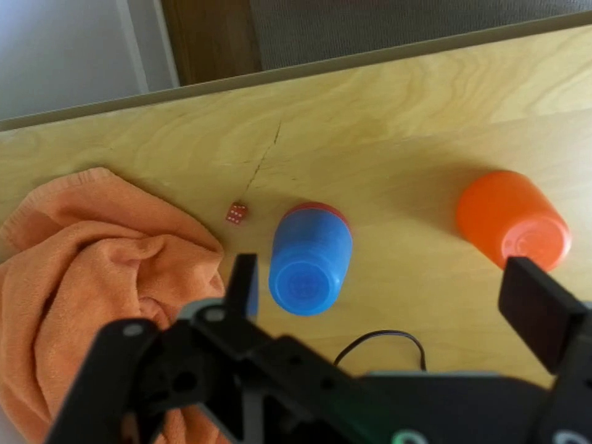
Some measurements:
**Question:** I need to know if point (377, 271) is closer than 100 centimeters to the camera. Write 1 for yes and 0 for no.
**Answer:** 1

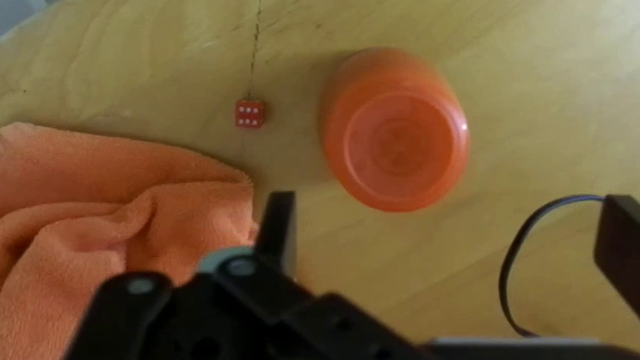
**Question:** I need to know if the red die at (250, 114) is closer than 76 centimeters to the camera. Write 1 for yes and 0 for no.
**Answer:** 1

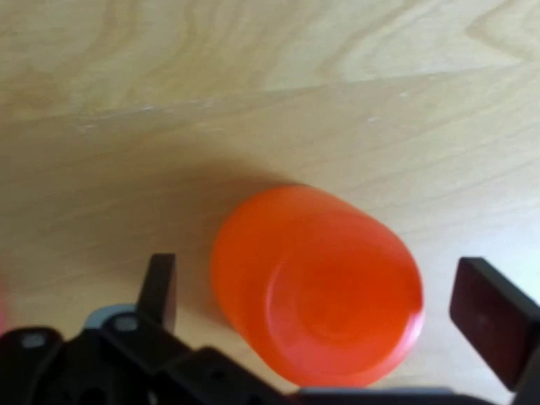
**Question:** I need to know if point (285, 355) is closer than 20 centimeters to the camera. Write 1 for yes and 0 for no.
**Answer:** 1

